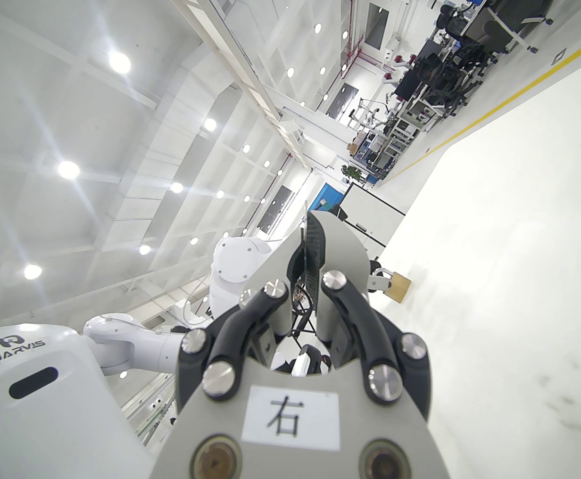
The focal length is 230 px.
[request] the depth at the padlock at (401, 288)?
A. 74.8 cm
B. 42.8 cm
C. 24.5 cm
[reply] B
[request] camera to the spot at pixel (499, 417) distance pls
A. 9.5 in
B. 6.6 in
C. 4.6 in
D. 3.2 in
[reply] B
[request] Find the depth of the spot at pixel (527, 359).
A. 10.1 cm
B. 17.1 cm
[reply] B
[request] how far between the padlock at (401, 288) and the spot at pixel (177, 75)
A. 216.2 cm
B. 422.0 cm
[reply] B
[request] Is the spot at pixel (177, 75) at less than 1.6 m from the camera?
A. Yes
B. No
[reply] B
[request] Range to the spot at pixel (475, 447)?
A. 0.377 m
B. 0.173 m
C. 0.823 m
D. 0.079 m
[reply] B
